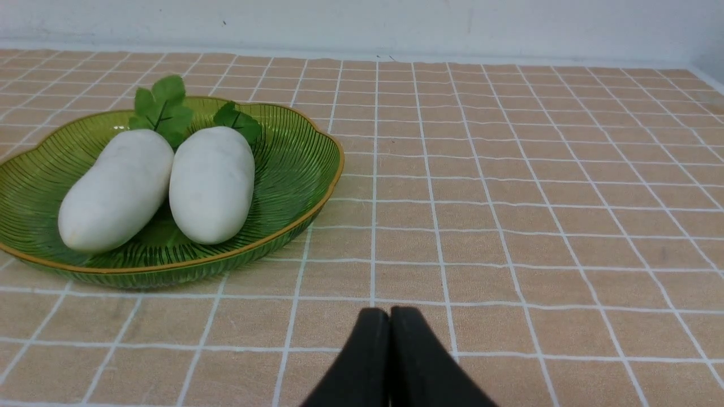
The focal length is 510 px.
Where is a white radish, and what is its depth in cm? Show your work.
Location: (212, 173)
Edges: (170, 178), (253, 191)
Size in the image = √((253 − 170)² + (191 − 178)²) = 84 px
Physical size ≈ 5.7 cm
Distance from the camera = focal length × physical size ÷ size in the image = 510 × 5.7 ÷ 84 = 34.6 cm
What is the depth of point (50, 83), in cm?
60.0
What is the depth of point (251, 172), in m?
0.395
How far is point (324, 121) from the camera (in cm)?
55.1
